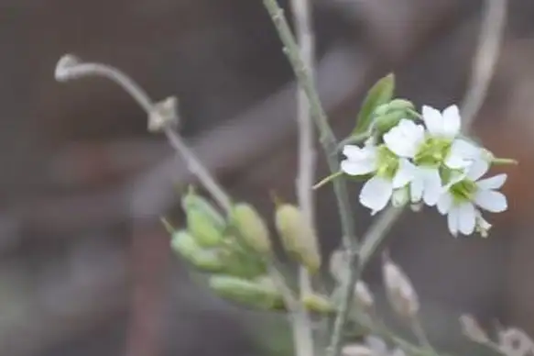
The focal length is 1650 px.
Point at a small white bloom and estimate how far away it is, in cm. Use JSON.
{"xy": [472, 198], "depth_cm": 15.3}
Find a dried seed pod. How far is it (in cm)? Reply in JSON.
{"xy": [298, 236], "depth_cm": 17.9}
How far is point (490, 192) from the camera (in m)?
0.154
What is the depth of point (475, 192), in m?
0.153
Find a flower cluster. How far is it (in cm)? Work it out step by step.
Pixel: (429, 171)
Edges: (344, 147), (506, 198)
Apparent size = sqrt((506 - 344)^2 + (198 - 147)^2) = 170 px
Physical size ≈ 1.5 cm
Distance = focal length * physical size / apparent size = 1650 * 1.5 / 170 = 14.6 cm
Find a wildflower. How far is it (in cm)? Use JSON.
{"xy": [430, 150], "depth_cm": 15.1}
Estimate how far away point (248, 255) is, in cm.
18.3
